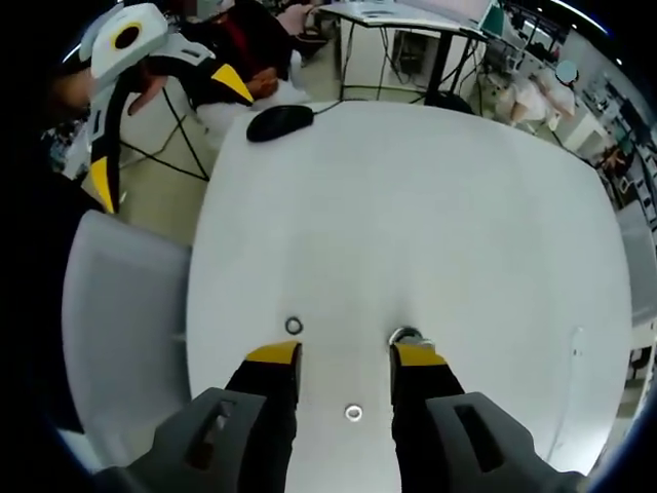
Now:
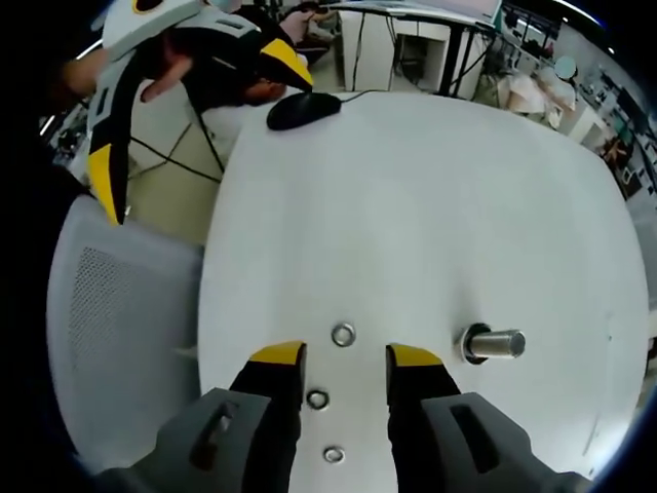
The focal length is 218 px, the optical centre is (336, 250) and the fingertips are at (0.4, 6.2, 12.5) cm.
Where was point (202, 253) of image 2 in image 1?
[190, 253]
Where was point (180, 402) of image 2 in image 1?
[168, 376]
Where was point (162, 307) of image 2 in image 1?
[156, 300]
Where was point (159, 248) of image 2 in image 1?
[154, 250]
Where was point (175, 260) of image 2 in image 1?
[165, 259]
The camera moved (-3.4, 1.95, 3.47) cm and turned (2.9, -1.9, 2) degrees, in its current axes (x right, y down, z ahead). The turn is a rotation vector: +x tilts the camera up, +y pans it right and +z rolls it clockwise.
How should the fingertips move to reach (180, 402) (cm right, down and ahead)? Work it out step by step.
Match in image 1: (168, 376)
Lens distortion: too large to triangulate
Estimated depth ≈ 14.0 cm
Right of the camera ≈ -16.2 cm
Down from the camera ≈ 15.7 cm
Offset = (right, down, depth) - fingertips = (-16.2, 15.7, 14.0) - (0.4, 6.2, 12.5) = (-16.6, 9.5, 1.5) cm
Would the fingertips close on that exact spot? no
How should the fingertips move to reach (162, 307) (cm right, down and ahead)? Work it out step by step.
Match in image 1: (156, 300)
Lens distortion: too large to triangulate
Estimated depth ≈ 16.1 cm
Right of the camera ≈ -17.3 cm
Down from the camera ≈ 5.6 cm
Offset = (right, down, depth) - fingertips = (-17.3, 5.6, 16.1) - (0.4, 6.2, 12.5) = (-17.7, -0.6, 3.6) cm
Would the fingertips close on that exact spot? no
